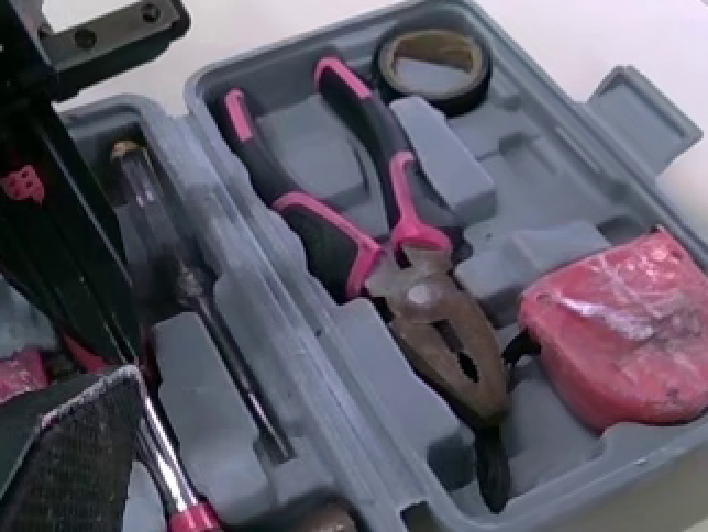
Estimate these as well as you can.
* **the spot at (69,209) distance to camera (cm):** 22.7
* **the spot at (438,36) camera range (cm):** 33.9
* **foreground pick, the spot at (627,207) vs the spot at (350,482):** spot at (350,482)
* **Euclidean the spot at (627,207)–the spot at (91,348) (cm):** 17.3
